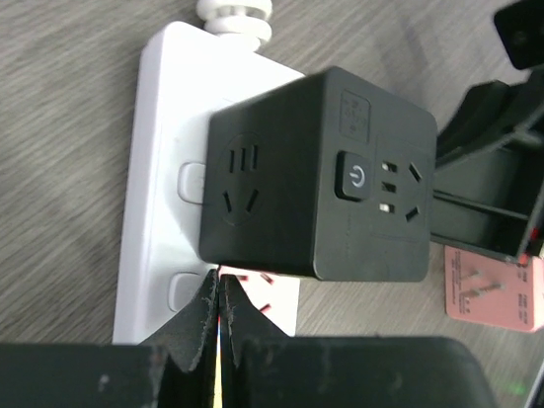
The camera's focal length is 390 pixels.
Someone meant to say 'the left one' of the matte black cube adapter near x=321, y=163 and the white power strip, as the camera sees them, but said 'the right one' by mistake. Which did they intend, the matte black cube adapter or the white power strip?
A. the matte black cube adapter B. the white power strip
B. the white power strip
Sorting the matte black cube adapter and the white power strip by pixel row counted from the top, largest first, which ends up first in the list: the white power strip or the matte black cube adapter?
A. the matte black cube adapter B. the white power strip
A. the matte black cube adapter
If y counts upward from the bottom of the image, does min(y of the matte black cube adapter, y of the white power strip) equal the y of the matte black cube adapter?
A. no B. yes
B. yes
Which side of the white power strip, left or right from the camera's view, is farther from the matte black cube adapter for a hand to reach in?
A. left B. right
A. left
